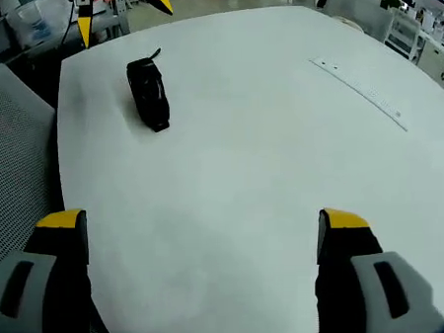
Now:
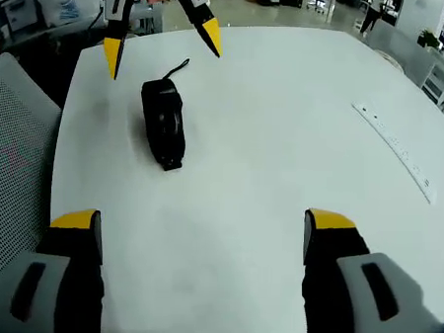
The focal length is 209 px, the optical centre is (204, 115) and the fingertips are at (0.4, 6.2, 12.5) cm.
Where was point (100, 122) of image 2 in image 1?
[92, 109]
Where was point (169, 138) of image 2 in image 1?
[154, 103]
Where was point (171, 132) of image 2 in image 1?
[155, 97]
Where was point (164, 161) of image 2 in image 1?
[153, 124]
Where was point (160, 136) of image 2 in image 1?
[146, 103]
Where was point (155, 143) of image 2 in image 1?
[144, 110]
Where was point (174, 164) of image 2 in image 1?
[163, 125]
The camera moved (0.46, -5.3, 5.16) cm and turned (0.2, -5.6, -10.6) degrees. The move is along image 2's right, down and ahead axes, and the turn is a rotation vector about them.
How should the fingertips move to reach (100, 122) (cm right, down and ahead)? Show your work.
In image 1: (92, 109)
Lens distortion: too large to triangulate
Estimated depth: about 31.0 cm
Right of the camera: about -16.9 cm
Down from the camera: about 1.1 cm
From the fingertips = (right, down, depth) - fingertips = (-16.9, 1.1, 31.0) - (0.4, 6.2, 12.5) = (-17.3, -5.1, 18.5) cm
If I closed now, would that point be between the fingertips? no
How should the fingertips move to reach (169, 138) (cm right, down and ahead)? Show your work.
In image 1: (154, 103)
Lens distortion: small
Without the rotation = (154, 103) rotated by (-0.2, 5.6, 10.6) degrees = (178, 97)
Parallax in y = 97 - 138 = -41 px
Pixels from centre = 97 - 115 = -18 px
Depth = (focal length * move down - pixels from centre * move ahead) / parallax = (209 * (-5.3) - (-18) * 5.16) / (-41) = (-1107.7 - (-92.88)) / (-41) = -1014.82 / (-41) = 24.8 cm
Right of the camera = (x - centre x) * depth / focal length = (169 - 204) * 24.8 / 209 = -4.2 cm
Down from the camera = (y - centre y) * depth / focal length = (138 - 115) * 24.8 / 209 = 2.7 cm
From the fingertips = (right, down, depth) - fingertips = (-4.2, 2.7, 24.8) - (0.4, 6.2, 12.5) = (-4.6, -3.5, 12.3) cm
If I closed now, would that point be between the fingertips? no
